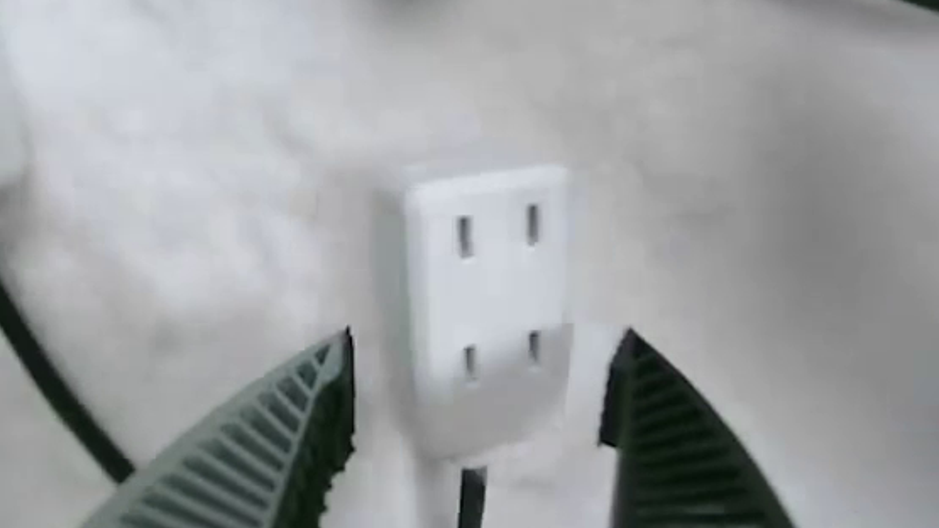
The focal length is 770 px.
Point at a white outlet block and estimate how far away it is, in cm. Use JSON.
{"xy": [472, 232], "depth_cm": 12.6}
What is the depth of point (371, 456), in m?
0.16
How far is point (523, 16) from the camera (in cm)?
12.6
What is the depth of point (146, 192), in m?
0.14
